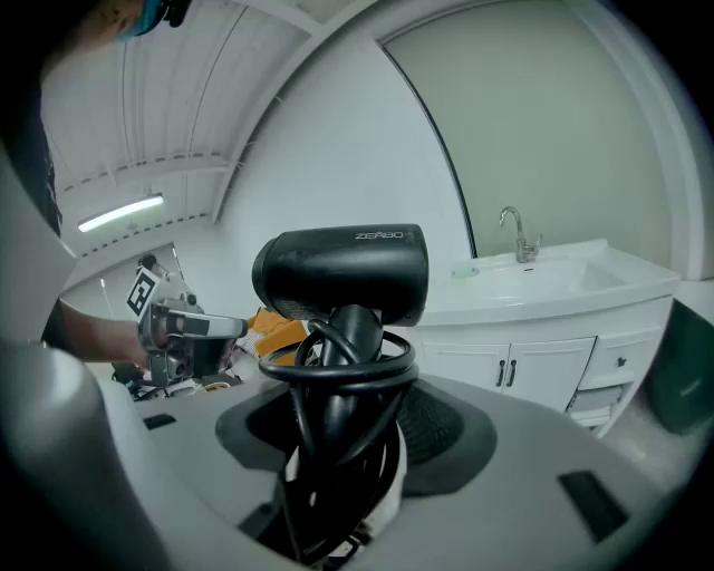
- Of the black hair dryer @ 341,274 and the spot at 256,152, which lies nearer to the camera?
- The black hair dryer @ 341,274.
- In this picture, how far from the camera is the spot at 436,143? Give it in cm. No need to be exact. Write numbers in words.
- Sixty-five centimetres.
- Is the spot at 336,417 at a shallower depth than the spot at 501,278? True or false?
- True.
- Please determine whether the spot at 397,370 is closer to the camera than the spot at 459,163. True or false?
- True.
